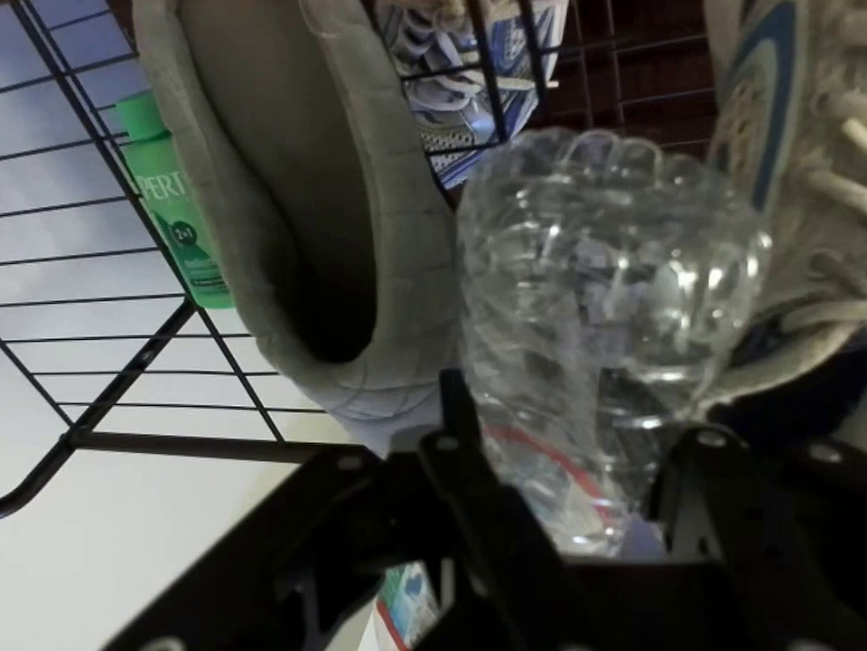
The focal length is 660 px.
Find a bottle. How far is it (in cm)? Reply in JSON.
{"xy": [153, 164], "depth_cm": 28.1}
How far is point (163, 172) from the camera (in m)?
0.281
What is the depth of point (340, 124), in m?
0.227
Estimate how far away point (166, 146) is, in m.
0.274
